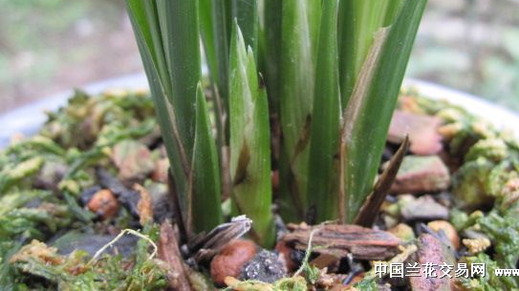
**Question:** Which is the far one, the dark stone located at (265, 267) or the small rock located at (421, 176)? Use a full sentence.
**Answer:** Of the dark stone located at (265, 267) and the small rock located at (421, 176), the one with the larger depth is the small rock.

**Question:** camera distance: pixel (191, 140) less than pixel (78, 96)?
**Answer:** yes

**Question:** I need to know which is nearer the camera, pixel (53, 162) or pixel (178, 31). Use a full sentence.
**Answer:** For pixel (53, 162) versus pixel (178, 31), closer to the camera is pixel (178, 31).

**Question:** What's the distance between the dark stone located at (265, 267) and the small rock located at (421, 176)? Round it. Use a full sentence.
**Answer:** A string stretched from the dark stone located at (265, 267) to the small rock located at (421, 176) would measure 6 centimetres.

